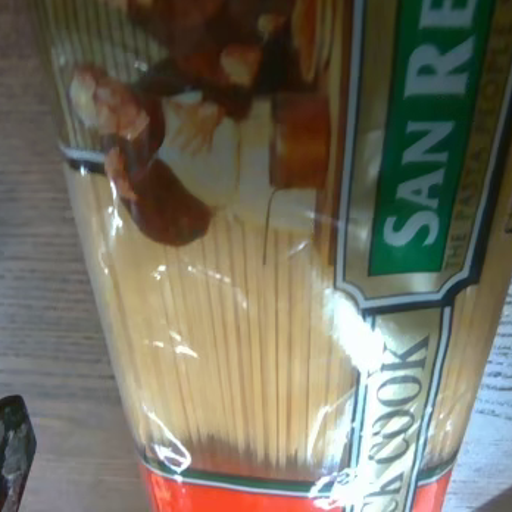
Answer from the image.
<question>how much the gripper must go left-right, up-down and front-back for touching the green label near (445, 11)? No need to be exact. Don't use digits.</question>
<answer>right two centimetres / up seven centimetres / back zero centimetres</answer>
